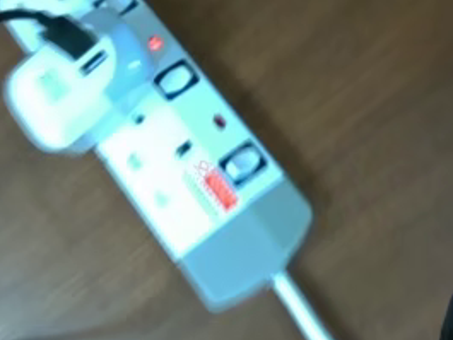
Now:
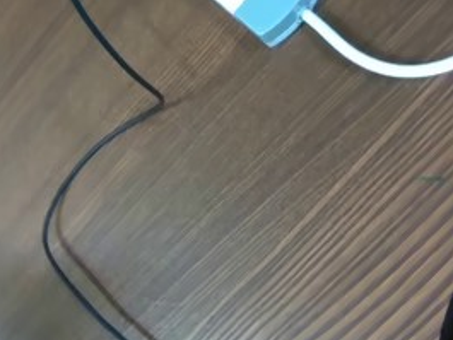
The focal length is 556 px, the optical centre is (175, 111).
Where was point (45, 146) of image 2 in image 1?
out of view
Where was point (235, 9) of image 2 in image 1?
[182, 254]
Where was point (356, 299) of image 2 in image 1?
out of view
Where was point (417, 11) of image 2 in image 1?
[426, 309]
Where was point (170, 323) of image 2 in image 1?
out of view
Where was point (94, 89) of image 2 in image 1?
out of view
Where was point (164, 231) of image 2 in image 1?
out of view
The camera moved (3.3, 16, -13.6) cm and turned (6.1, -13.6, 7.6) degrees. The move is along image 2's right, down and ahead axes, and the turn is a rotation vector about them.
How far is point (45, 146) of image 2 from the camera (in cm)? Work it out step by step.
Same point in image 1: out of view, so can't triangulate
Depth ≈ 47.4 cm
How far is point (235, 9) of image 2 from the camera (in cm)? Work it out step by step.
Same point in image 1: (182, 254)
Lens distortion: small
Without the rotation = (182, 254) rotated by (-6.1, 13.6, -7.6) degrees = (344, 314)
Shift in y = 314 − 9 = 305 px
Pixels from centre = 314 − 111 = 203 px
Depth = (focal length × move down − pixels from centre × move ahead) ÷ shift = (556 × 16 − 203 × (-13.6)) ÷ 305 = (8896 − (-2760.8)) ÷ 305 = 11656.8 ÷ 305 = 38.2 cm
